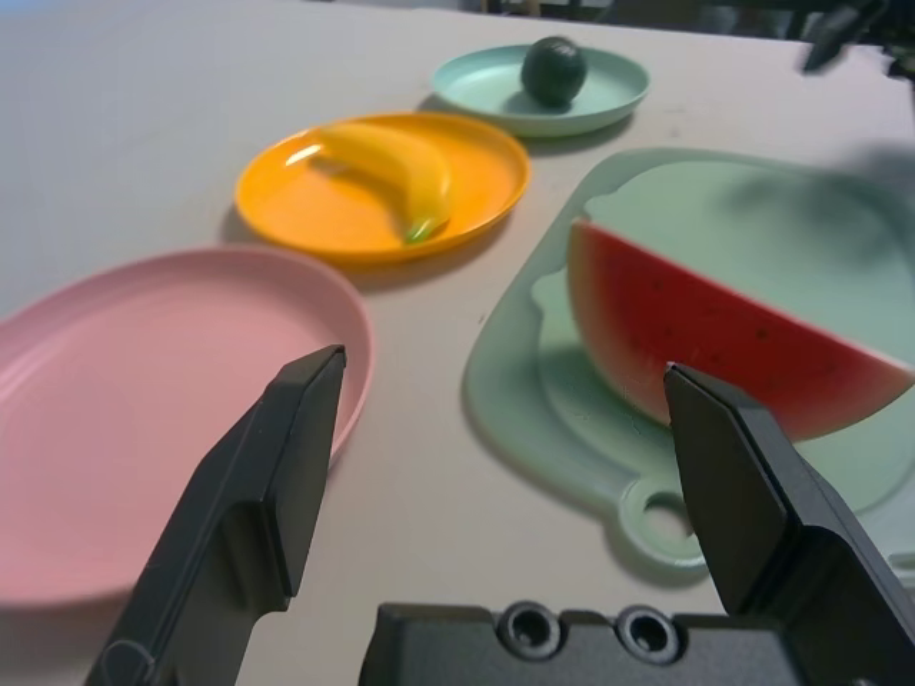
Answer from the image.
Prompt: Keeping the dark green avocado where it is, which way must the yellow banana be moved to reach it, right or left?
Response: right

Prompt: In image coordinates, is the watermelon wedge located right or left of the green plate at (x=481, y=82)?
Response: right

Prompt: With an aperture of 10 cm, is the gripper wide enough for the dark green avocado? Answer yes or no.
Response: yes

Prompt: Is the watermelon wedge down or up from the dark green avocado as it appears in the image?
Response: down

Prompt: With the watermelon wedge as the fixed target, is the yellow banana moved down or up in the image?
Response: down

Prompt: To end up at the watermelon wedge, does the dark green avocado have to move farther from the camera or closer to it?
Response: closer

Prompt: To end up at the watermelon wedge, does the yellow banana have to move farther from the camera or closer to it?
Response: closer

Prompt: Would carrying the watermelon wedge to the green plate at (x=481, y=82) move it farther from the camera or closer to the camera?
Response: farther

